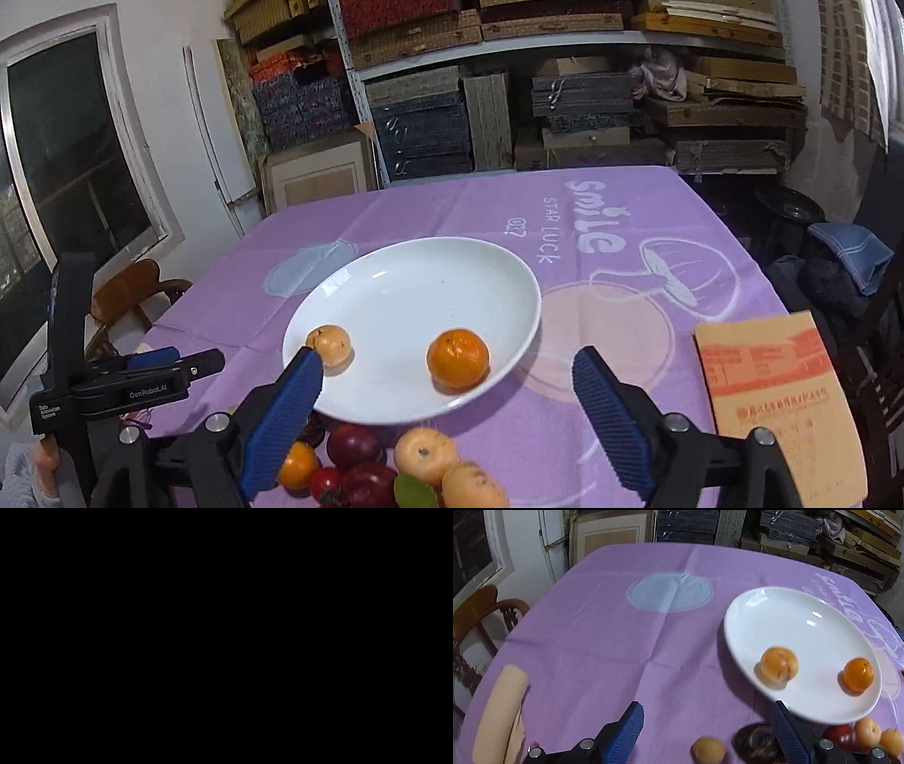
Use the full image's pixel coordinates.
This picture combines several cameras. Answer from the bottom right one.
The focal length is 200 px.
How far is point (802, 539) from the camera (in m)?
1.070
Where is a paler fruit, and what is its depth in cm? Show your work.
Pixel: (779, 666)
Endpoints: (778, 646), (778, 685)
Size in the image = 685 - 646 = 39 px
Physical size ≈ 4.3 cm
Depth = focal length * physical size / size in the image = 200 * 4.3 / 39 = 22.1 cm
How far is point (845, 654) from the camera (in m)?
0.279
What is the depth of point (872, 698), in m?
0.192
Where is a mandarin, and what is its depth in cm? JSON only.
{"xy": [858, 679], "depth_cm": 20.6}
